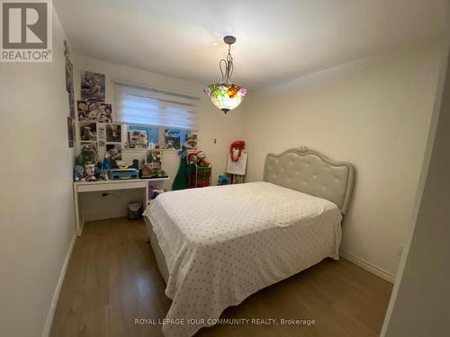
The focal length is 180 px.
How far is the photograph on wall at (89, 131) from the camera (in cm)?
258.6
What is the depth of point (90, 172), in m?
2.412
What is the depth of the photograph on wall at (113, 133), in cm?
274.2
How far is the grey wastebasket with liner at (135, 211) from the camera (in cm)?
290.8
